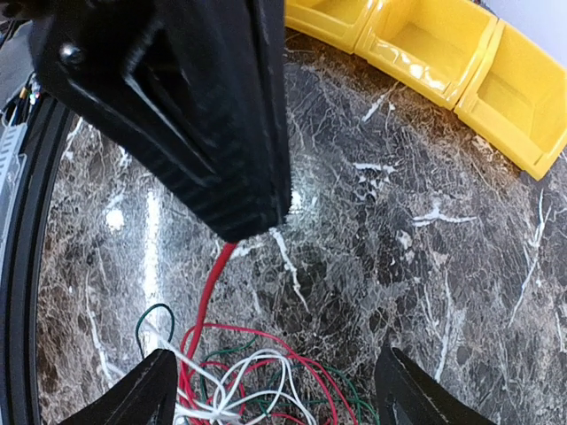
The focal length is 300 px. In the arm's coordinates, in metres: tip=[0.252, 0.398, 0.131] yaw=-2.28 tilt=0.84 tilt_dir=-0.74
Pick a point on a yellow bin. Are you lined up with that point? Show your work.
Yellow bin: pixel (430, 43)
Going straight down, the gripper lands at: (272, 350)
Gap right in the image ≈ 0.212 m
Gap up in the image ≈ 0.349 m
Image right, in the arm's axes = (cos(yaw), sin(yaw)) = (cos(-2.28), sin(-2.28)) = (-0.651, -0.759)
Image up, in the arm's axes = (-sin(yaw), cos(yaw)) = (0.759, -0.651)
Move = gap right × image right + gap up × image up = 0.212 × (-0.651, -0.759) + 0.349 × (0.759, -0.651) = (0.127, -0.388) m
Target = tip + move = (0.252, 0.398) + (0.127, -0.388) = (0.379, 0.010) m
Distance to move = √(0.127² + (-0.388)²) = 0.408 m
Lined up (within 0.02 m)? 0.408 ≥ 0.02, so no
